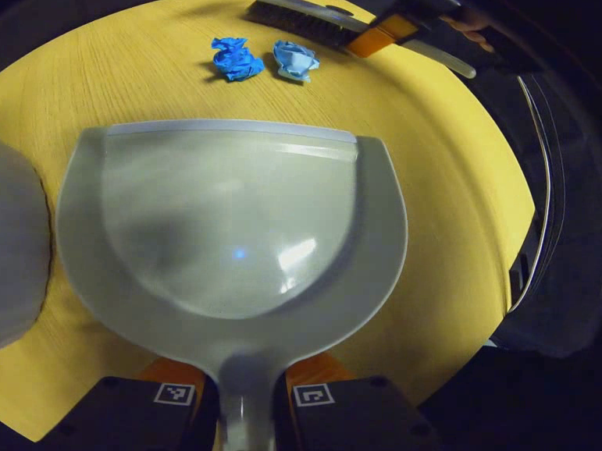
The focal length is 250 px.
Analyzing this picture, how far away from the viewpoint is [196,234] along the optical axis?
0.455ft

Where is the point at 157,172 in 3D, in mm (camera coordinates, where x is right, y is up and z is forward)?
(-86, 40, 132)

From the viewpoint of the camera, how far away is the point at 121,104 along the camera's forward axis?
0.16m

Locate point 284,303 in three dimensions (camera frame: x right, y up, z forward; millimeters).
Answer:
(-9, -53, 144)

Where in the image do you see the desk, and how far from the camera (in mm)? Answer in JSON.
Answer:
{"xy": [119, 83], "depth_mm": 157}

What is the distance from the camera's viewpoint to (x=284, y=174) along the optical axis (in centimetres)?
15.7

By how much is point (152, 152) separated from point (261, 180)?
0.07 m

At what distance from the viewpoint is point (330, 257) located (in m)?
0.16

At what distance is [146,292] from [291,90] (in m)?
0.23

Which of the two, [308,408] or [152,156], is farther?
[152,156]

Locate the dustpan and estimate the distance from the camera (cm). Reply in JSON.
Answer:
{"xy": [229, 223], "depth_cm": 14.5}

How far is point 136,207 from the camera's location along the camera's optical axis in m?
0.13

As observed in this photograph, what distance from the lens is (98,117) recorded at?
14.8 centimetres

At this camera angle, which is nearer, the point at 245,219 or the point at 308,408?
the point at 308,408

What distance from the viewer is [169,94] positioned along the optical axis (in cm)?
17.1

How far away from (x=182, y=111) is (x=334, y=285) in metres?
0.19

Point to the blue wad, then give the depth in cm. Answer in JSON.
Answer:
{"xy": [236, 58], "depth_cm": 17.2}

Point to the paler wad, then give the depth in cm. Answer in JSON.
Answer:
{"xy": [294, 60], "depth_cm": 19.1}

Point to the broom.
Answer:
(307,22)

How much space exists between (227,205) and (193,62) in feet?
0.62

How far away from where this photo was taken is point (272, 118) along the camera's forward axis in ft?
0.65
